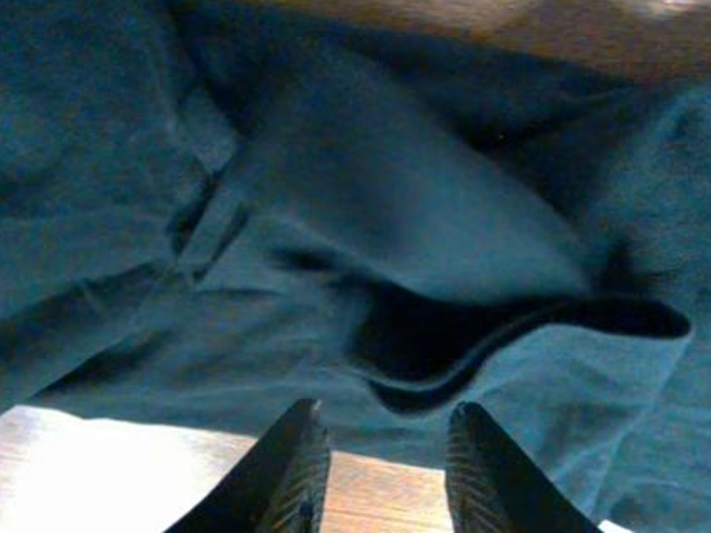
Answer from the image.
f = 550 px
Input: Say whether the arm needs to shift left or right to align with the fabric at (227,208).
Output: Hmm, left.
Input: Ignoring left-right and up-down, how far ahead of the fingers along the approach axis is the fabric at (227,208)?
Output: 6.6 centimeters in the pointing direction.
